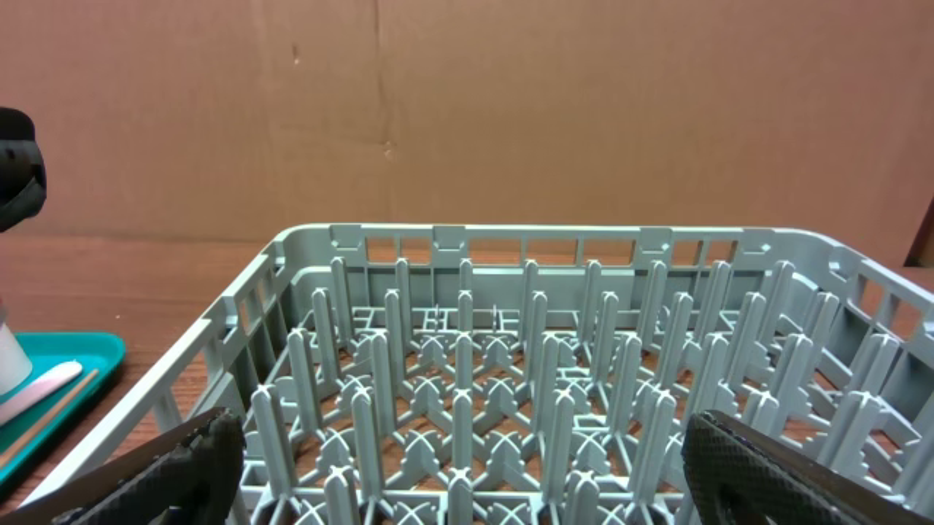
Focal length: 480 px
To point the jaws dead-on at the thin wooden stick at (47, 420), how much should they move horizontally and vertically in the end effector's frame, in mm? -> left: 300 millimetres and down: 174 millimetres
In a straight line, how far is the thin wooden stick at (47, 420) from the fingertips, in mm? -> 393 millimetres
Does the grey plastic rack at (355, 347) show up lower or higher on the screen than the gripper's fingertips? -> higher
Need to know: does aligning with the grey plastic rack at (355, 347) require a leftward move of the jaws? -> yep
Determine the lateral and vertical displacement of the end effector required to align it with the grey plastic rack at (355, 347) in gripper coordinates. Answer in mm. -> left: 97 millimetres and down: 174 millimetres
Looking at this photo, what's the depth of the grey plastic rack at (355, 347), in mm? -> 421 millimetres
